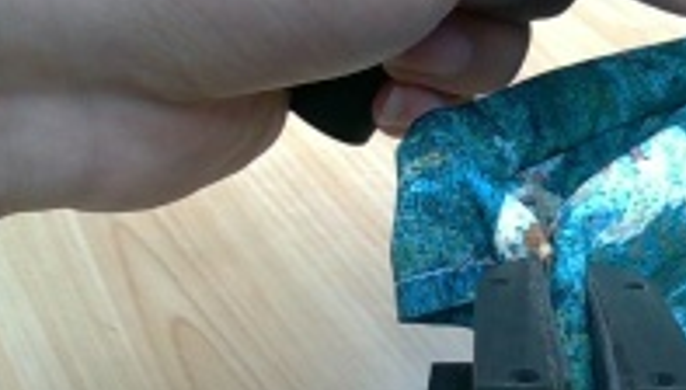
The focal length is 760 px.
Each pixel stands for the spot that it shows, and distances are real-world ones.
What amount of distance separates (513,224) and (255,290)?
162 mm

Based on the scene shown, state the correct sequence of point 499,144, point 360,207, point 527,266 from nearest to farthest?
point 527,266 → point 499,144 → point 360,207

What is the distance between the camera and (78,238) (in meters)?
0.28

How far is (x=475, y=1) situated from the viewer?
0.473ft

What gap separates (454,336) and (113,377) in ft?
0.35

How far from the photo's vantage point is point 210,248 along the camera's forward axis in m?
0.28

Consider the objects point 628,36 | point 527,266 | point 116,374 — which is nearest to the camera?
point 527,266

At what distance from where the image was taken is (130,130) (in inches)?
4.99

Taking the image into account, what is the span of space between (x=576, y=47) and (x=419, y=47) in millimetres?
268

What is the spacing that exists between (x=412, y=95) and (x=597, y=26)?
285 mm

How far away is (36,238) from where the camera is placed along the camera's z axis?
0.914 ft

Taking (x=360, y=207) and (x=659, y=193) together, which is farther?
(x=360, y=207)

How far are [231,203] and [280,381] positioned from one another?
0.267 ft

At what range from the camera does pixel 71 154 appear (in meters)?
0.12

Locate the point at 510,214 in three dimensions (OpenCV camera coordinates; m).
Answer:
(0.026, 0.003, 0.117)

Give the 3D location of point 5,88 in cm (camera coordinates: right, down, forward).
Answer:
(-4.5, -1.4, 11.6)

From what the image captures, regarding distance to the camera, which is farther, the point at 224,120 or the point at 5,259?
the point at 5,259

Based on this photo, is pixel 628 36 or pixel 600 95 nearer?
pixel 600 95

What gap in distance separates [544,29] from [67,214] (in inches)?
9.83

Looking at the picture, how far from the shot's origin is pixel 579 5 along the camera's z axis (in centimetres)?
42.2

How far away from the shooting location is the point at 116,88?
0.12 m

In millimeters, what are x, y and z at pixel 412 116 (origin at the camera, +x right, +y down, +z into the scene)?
(15, -16, 160)

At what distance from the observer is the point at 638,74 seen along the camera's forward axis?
0.14 m
